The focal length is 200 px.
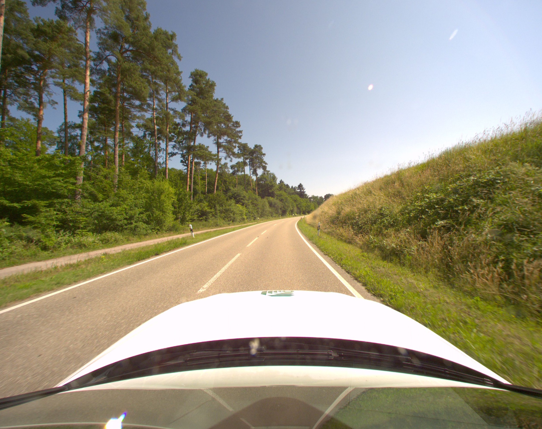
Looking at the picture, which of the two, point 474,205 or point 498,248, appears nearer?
point 498,248

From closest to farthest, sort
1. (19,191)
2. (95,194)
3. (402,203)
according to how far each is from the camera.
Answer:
(402,203)
(19,191)
(95,194)

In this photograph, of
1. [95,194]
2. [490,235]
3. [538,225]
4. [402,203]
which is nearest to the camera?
[538,225]

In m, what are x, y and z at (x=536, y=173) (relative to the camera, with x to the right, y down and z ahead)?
(7.07, -1.06, 5.47)

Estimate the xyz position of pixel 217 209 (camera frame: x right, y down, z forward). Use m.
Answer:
(-12.62, -0.91, 44.33)

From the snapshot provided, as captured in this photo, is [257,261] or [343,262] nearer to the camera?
[343,262]

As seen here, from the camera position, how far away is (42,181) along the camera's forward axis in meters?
13.9

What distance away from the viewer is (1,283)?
543 centimetres

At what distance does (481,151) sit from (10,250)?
2185 cm

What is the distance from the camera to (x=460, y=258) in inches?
185

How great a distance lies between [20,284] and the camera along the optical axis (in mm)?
4690

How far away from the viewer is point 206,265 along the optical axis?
623 centimetres

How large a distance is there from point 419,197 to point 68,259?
1680 centimetres

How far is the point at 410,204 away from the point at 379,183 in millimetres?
9353

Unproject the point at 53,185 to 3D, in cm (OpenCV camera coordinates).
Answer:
(-1322, -166, 1211)

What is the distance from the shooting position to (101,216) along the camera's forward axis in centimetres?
1523

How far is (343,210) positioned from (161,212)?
1809 cm

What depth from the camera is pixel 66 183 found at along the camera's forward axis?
13111 millimetres

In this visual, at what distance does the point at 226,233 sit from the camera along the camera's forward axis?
16.7 metres

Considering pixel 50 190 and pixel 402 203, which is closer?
pixel 402 203

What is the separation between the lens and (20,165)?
12498 mm

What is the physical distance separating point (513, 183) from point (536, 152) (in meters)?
1.96

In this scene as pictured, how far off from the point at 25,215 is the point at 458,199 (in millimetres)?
19590
